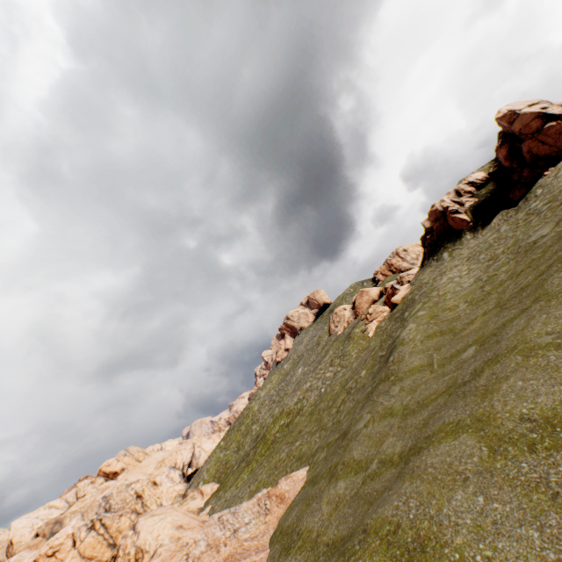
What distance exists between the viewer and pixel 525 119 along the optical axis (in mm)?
26188

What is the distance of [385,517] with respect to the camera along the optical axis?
19.7ft

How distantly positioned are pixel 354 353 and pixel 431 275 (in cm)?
2398

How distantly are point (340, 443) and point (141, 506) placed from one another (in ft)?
231

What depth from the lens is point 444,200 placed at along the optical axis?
34406 mm

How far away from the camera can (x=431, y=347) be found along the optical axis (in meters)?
16.0

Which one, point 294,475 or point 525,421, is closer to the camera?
point 525,421

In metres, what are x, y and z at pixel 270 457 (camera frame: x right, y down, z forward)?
(-1.29, 20.64, 32.94)

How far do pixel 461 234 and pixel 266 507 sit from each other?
31.7m

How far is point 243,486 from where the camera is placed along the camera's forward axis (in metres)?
31.8

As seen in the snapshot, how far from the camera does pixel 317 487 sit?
13320 millimetres

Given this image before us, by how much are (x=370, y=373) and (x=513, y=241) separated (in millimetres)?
15355

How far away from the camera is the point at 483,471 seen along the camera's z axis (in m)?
5.40

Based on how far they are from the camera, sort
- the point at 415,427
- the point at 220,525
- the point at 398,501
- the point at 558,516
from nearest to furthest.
the point at 558,516 → the point at 398,501 → the point at 415,427 → the point at 220,525

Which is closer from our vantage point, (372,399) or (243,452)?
(372,399)

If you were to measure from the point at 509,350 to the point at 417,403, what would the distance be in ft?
16.1

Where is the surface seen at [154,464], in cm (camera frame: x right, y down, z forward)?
(-3519, 5102, 7794)

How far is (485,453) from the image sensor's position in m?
5.71

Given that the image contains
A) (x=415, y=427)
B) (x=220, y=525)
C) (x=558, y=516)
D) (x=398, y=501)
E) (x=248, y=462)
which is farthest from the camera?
(x=248, y=462)

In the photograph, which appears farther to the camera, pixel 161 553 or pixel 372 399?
pixel 161 553

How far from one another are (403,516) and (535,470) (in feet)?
8.56

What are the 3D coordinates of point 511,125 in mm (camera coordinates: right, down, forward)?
(22379, -15133, 27281)

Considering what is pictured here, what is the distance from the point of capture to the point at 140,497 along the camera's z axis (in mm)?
64062
